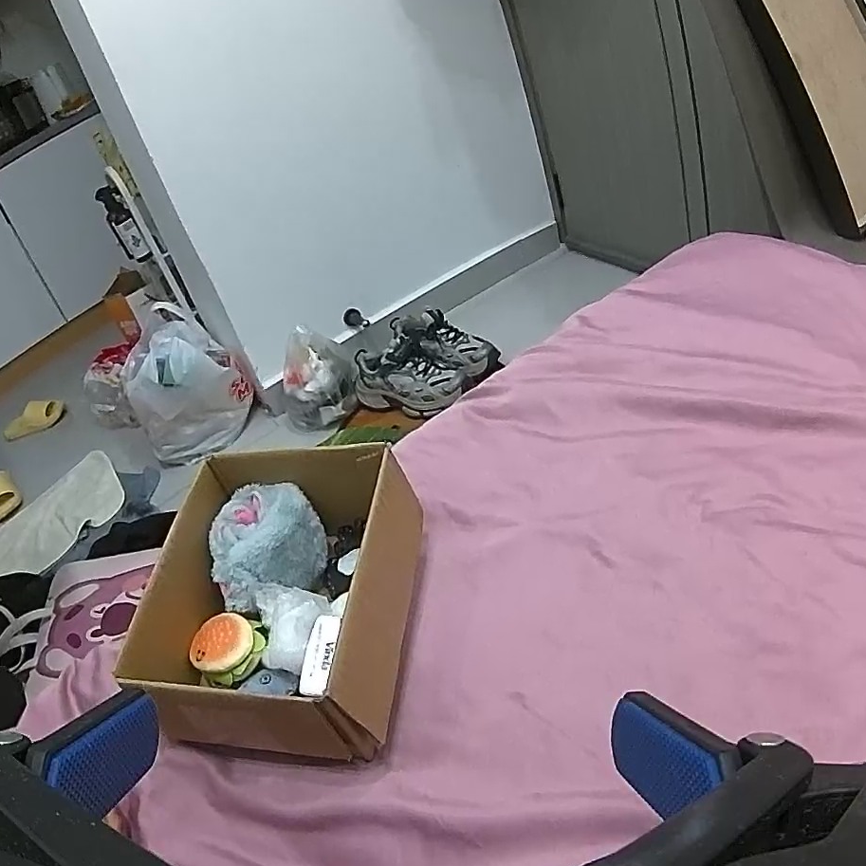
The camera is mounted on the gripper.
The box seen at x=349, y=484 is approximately 0.175 m in width.
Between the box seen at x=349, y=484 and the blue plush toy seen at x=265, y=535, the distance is 0.072 m.
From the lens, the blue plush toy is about 0.488 m away.
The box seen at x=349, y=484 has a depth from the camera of 0.512 m.
